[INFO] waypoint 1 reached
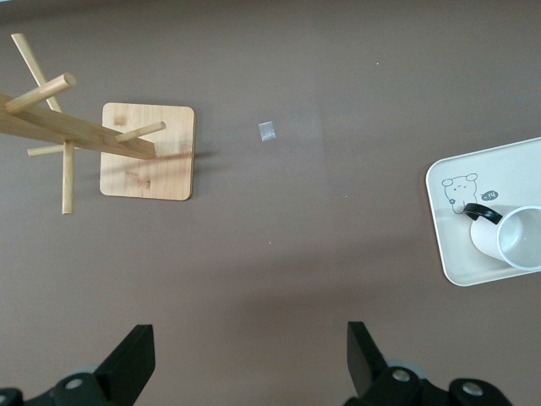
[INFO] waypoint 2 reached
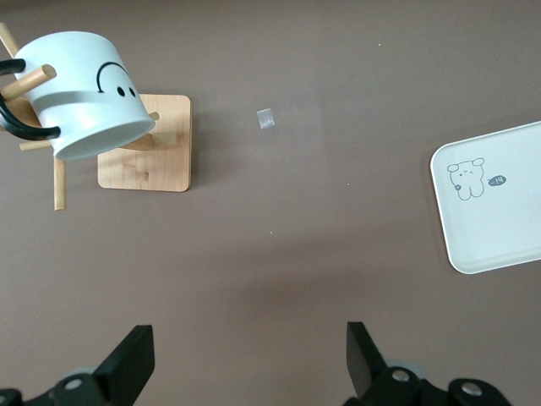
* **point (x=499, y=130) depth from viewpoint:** 0.521 m
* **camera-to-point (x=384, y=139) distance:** 0.534 m
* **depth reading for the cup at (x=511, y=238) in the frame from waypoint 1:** 0.549 m
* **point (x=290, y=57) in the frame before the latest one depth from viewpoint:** 0.550 m
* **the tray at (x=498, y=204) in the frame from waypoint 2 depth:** 0.531 m
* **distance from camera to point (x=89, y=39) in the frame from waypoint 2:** 0.269 m
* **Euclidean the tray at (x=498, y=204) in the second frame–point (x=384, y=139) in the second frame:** 0.214 m
